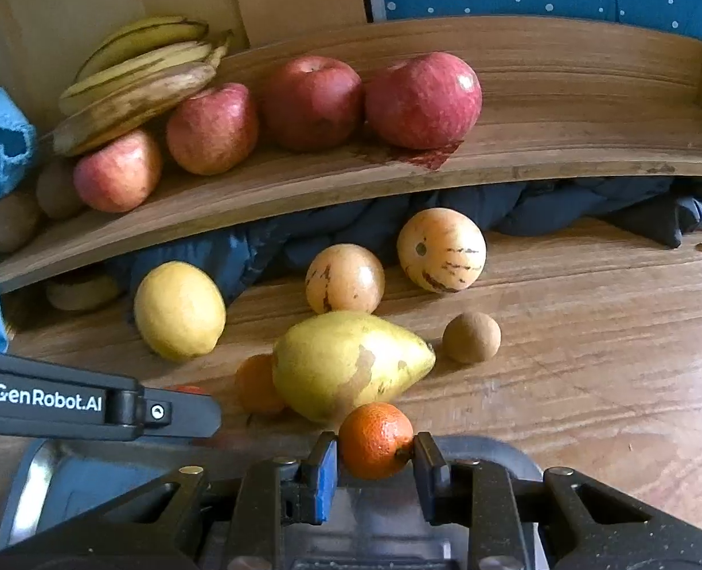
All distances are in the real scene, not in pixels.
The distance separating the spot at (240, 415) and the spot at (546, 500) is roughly 7 inches.
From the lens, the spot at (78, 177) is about 10 inches away.
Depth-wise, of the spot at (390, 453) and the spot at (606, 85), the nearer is the spot at (390, 453).
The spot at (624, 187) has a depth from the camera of 10 inches.
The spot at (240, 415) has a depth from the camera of 9 inches.
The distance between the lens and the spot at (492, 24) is 10 inches.
